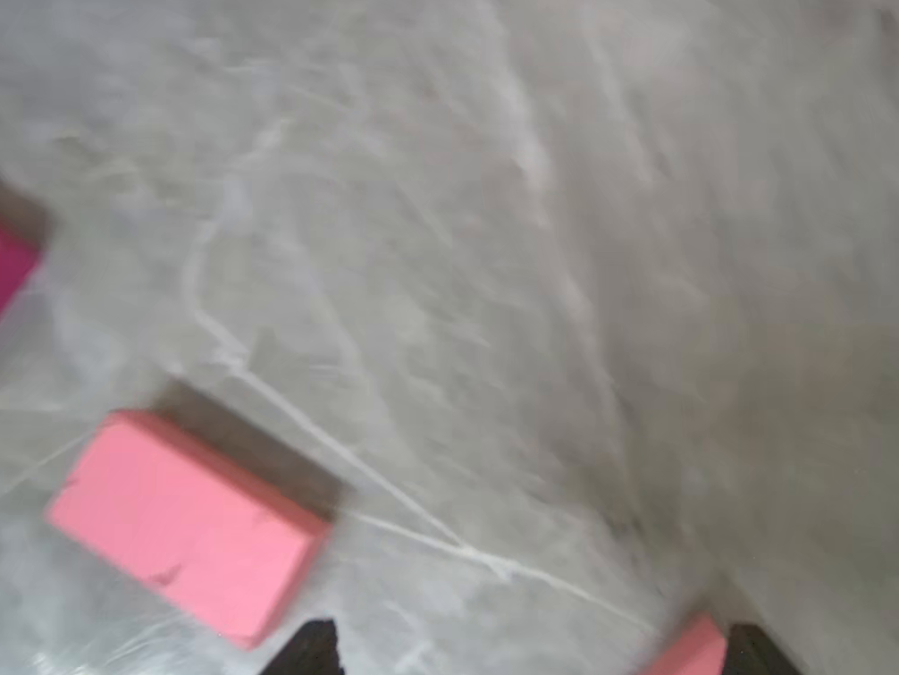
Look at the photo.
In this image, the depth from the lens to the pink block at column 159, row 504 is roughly 14.8 centimetres.
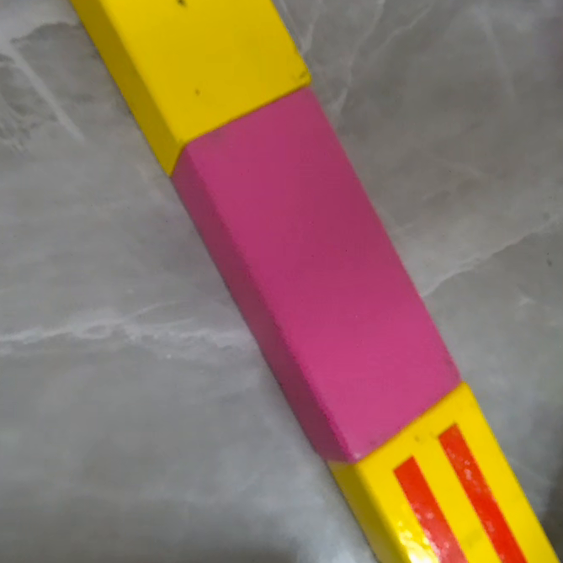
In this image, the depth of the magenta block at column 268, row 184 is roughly 10.2 centimetres.
